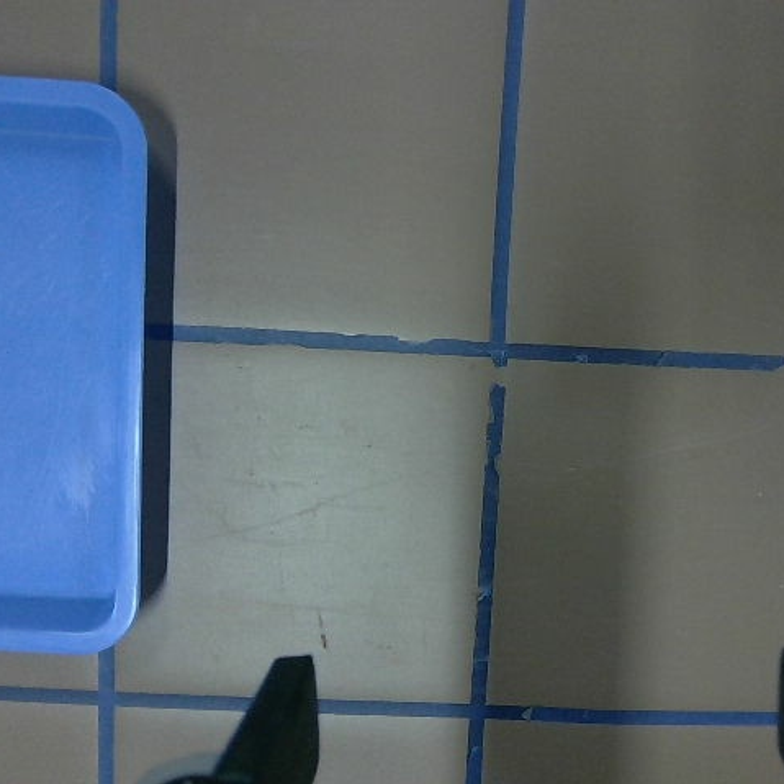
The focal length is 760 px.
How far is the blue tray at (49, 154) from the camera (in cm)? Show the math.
Actual size ≈ 33.0 cm
Edges: (49, 81), (49, 650)
Size in pixels = 650 - 81 = 569 px
Depth = focal length × actual size / size in pixels = 760 × 33.0 / 569 = 44.1 cm
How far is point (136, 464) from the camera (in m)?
0.443
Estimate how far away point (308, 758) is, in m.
0.139
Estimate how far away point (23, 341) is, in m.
0.461
